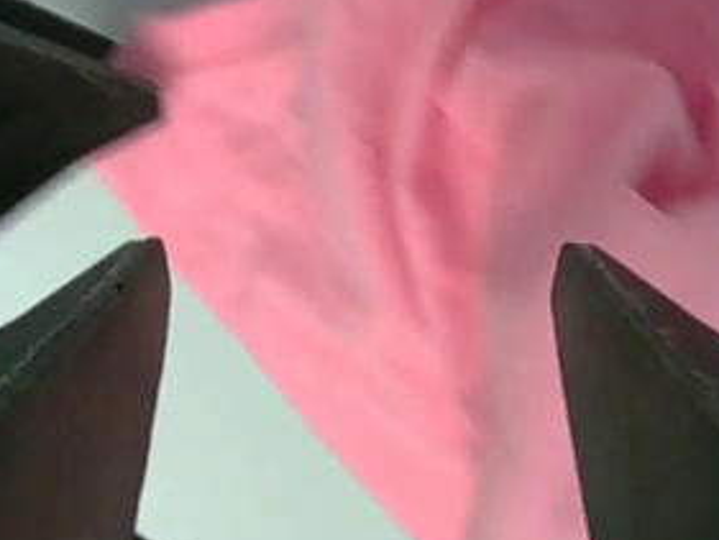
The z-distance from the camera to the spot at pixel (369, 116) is 295 mm.
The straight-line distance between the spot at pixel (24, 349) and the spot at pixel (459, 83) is 194 mm.
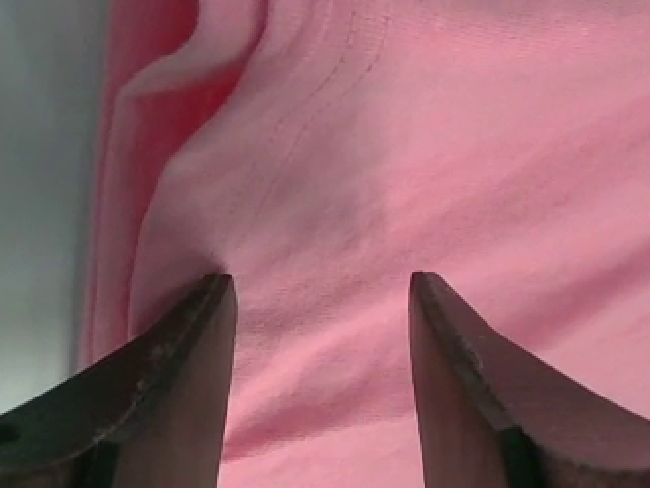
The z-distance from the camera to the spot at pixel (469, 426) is 92 mm.
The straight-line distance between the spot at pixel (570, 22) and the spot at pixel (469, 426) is 77 mm.
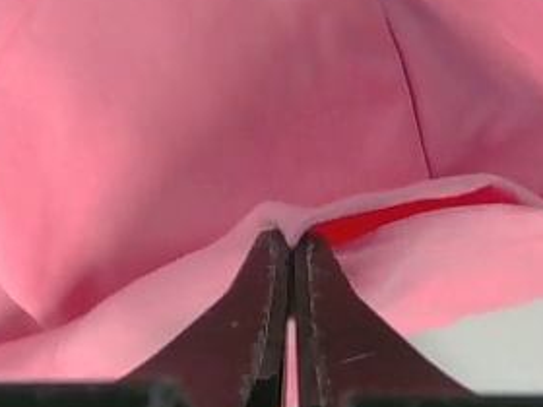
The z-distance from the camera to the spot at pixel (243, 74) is 236 mm.
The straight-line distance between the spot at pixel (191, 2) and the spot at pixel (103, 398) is 200 mm.
